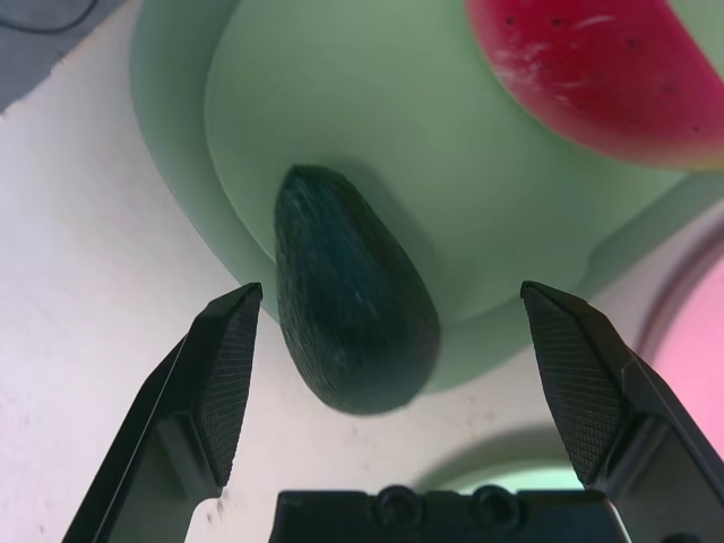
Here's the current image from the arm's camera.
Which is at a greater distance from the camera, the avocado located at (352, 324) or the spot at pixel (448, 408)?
the spot at pixel (448, 408)
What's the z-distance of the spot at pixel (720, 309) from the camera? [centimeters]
20.8 centimeters
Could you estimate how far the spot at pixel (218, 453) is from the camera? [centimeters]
8.9 centimeters
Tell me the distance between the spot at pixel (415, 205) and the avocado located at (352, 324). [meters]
0.071 meters
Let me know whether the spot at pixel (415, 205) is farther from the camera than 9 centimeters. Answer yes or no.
yes
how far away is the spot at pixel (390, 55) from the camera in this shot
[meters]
0.174 meters
